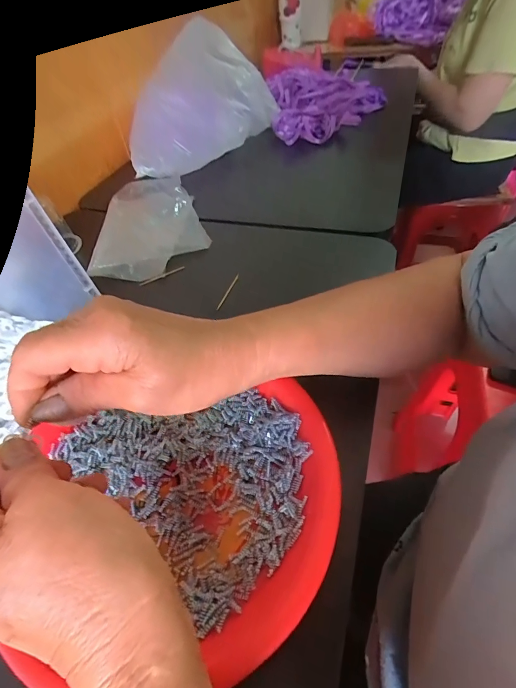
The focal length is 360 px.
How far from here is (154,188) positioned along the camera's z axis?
54.8 cm

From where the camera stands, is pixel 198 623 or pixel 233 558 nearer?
pixel 198 623

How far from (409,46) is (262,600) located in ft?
4.758

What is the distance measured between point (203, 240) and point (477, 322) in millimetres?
317

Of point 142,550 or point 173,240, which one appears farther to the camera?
point 173,240

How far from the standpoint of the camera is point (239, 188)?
0.671m

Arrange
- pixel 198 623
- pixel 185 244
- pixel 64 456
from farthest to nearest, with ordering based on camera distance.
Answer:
pixel 185 244 > pixel 64 456 > pixel 198 623

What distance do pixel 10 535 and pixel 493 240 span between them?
32.9 cm

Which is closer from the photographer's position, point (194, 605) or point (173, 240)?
point (194, 605)

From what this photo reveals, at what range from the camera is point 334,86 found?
0.711m

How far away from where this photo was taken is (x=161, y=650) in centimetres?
13.2

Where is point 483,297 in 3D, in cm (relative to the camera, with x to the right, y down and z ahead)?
(15.9, -3.3, 25.6)

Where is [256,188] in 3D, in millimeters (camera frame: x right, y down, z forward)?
(-2, -284, 664)

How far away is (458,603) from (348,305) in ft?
0.648

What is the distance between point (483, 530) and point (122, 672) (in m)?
0.204

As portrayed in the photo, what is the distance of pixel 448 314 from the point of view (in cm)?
27.0

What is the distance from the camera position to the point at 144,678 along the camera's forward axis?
0.126 metres

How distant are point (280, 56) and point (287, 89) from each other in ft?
0.789

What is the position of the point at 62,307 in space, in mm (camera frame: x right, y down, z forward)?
(-198, -38, 369)

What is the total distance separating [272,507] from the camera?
243mm

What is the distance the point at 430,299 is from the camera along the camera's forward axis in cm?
28.1

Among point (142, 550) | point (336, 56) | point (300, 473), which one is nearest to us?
point (142, 550)

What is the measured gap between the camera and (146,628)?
13.4cm
